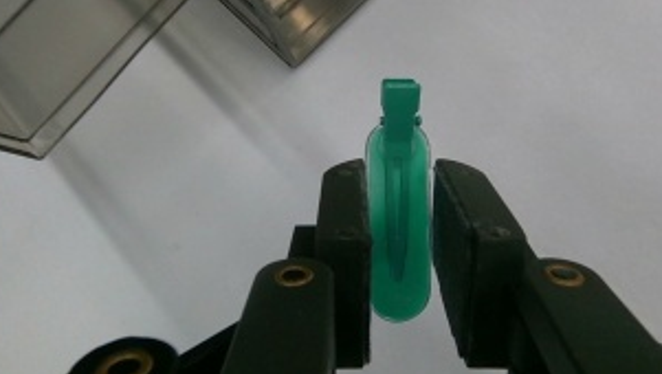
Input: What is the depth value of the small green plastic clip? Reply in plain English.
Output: The scene depth at the small green plastic clip is 9 centimeters.
